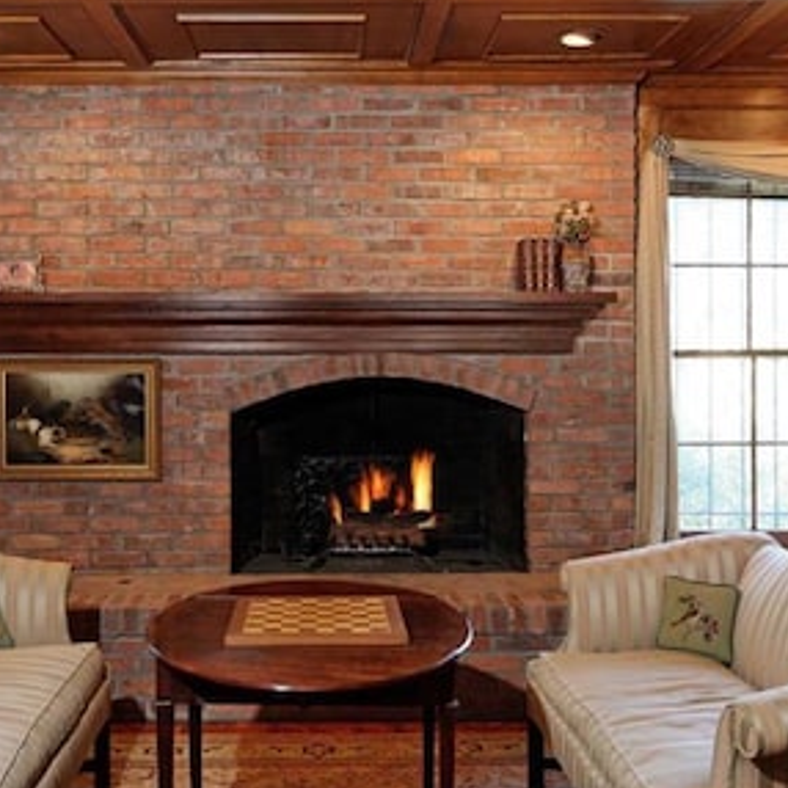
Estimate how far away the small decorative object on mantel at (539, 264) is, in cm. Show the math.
Opposite edges: (539, 236), (539, 292)
Real size ≈ 24.9 cm
Size in the image = 292 − 236 = 56 px
Focal length ≈ 1100 px
Distance from the camera = focal length × real size / size in the image = 1100 × 24.9 / 56 = 489.1 cm
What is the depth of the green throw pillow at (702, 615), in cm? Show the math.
Opposite edges: (658, 614), (735, 626)
Real size ≈ 25.3 cm
Size in the image = √((735 − 658)² + (626 − 614)²) = 78 px
Distance from the camera = focal length × real size / size in the image = 1100 × 25.3 / 78 = 356.8 cm
